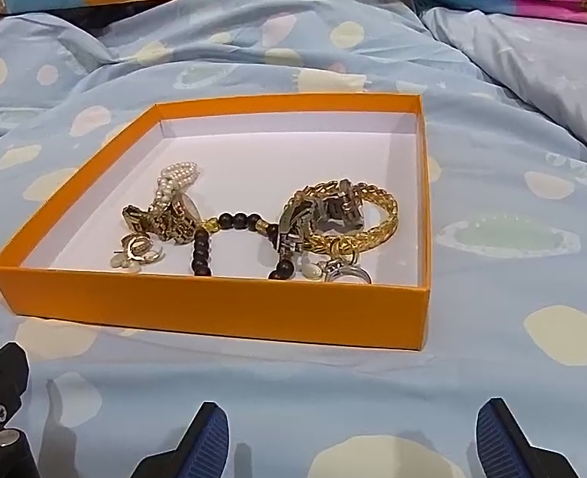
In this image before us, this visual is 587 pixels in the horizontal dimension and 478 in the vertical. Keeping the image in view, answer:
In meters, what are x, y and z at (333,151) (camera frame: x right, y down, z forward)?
(0.026, -0.058, 0.307)

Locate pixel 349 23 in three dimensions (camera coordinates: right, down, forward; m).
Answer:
(0.053, -0.230, 0.456)

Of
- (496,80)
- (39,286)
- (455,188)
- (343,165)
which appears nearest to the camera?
(39,286)

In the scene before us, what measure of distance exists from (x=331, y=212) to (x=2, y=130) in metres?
0.520

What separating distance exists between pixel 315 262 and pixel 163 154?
18.0cm

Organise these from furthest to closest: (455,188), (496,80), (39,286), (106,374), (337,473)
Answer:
(496,80) > (455,188) > (39,286) > (106,374) > (337,473)

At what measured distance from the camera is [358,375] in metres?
0.155

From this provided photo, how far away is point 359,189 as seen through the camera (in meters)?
0.250

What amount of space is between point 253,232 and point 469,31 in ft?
1.311

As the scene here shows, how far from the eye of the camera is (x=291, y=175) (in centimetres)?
28.6

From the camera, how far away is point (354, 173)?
0.281 m

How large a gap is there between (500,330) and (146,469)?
0.140m

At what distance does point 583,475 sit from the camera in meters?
0.111

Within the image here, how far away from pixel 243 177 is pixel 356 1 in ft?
1.197

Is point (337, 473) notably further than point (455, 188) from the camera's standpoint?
No

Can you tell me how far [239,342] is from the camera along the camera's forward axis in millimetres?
177

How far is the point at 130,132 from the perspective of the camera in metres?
0.324

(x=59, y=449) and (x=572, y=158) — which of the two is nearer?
(x=59, y=449)

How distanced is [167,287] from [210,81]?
0.301 m

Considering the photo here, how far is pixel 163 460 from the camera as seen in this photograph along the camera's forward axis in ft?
0.285

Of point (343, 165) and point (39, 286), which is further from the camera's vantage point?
point (343, 165)

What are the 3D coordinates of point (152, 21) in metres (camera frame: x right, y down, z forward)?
(-0.188, -0.285, 0.543)

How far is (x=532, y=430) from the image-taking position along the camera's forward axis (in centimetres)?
12.9
